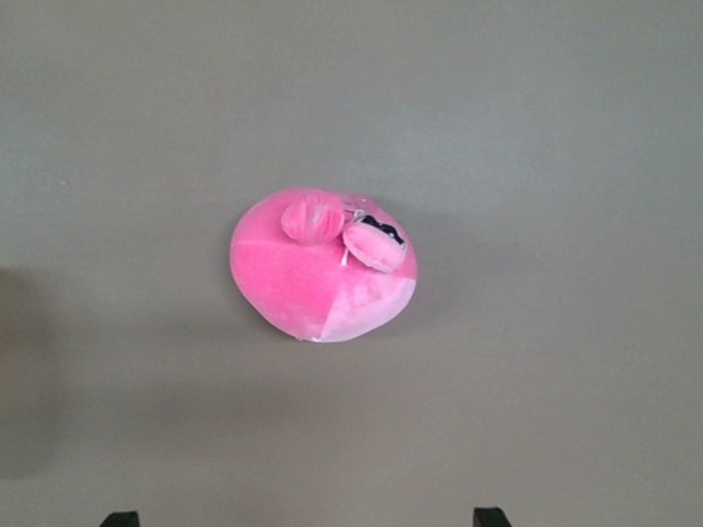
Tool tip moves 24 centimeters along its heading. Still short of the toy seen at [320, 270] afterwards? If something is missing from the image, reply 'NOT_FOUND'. Yes.
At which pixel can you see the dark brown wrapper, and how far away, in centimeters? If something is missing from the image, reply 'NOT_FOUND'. NOT_FOUND
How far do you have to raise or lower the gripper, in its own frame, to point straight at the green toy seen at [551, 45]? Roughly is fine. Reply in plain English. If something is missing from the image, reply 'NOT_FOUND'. NOT_FOUND
